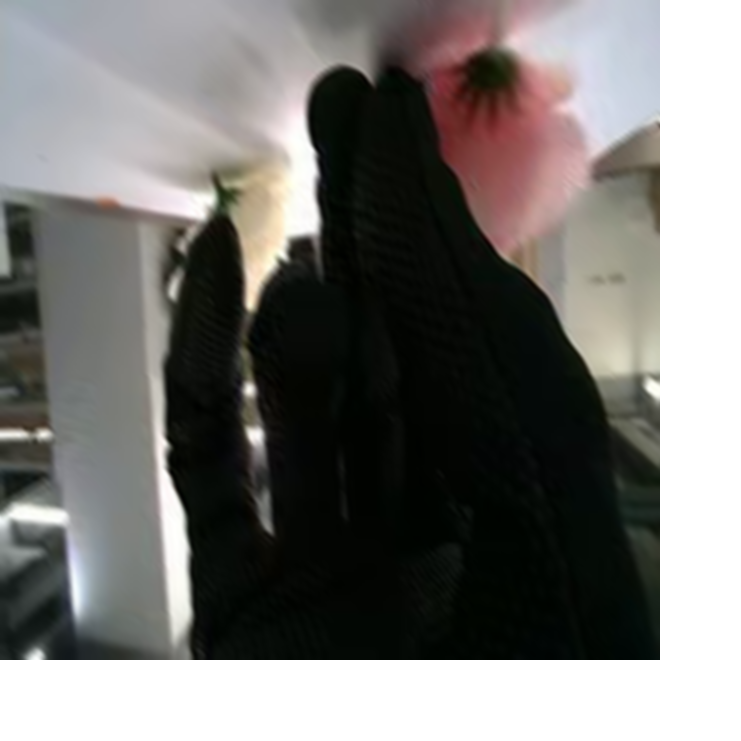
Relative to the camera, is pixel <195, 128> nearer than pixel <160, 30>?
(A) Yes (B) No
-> B
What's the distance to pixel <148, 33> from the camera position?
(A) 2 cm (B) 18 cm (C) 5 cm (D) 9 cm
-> D
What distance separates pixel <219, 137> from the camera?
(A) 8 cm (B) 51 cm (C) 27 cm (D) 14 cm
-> D
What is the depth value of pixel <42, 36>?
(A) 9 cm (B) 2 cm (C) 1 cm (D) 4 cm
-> A
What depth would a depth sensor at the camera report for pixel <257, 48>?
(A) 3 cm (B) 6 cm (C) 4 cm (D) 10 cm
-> D
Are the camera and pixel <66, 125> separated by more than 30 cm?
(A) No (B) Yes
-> A
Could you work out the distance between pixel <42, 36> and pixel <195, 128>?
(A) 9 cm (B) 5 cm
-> B
